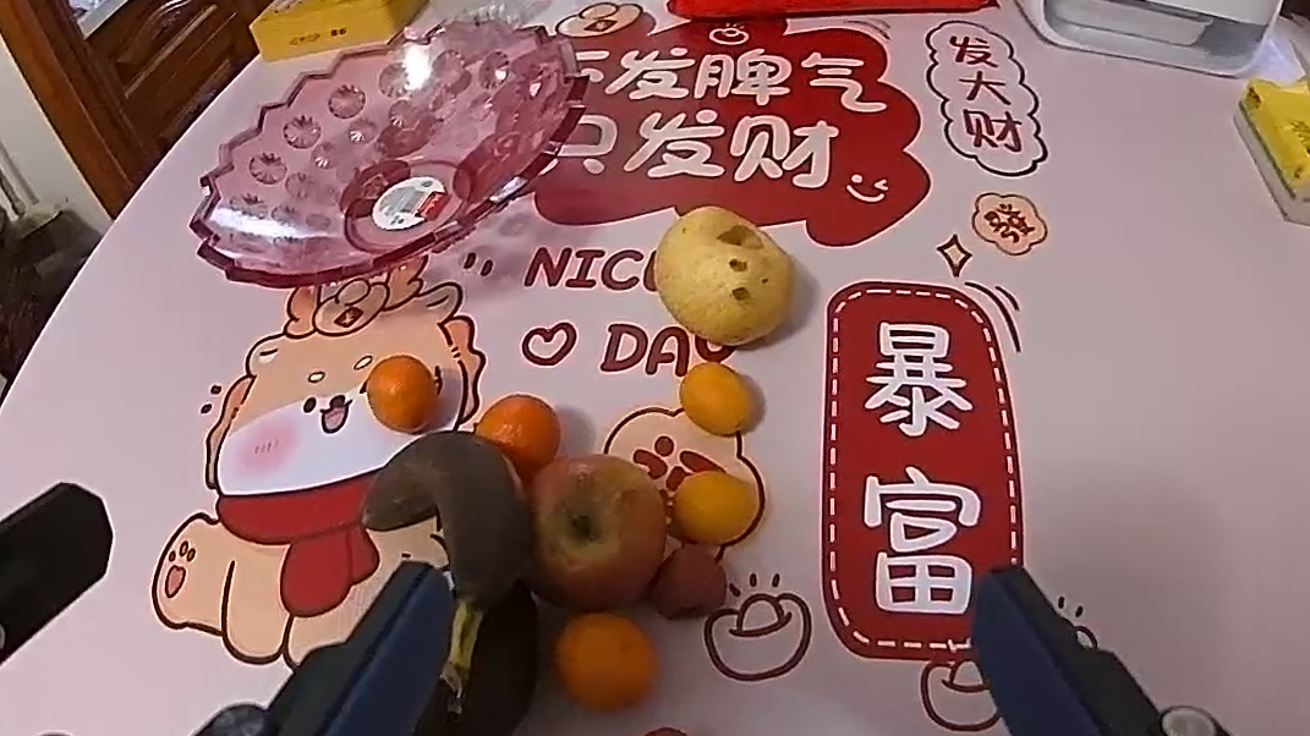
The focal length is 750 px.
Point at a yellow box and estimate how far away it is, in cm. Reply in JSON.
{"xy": [370, 1], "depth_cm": 61.8}
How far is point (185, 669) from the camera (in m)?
0.293
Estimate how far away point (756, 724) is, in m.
0.280
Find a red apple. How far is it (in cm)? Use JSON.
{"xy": [599, 509], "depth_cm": 28.3}
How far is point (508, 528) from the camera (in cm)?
25.9
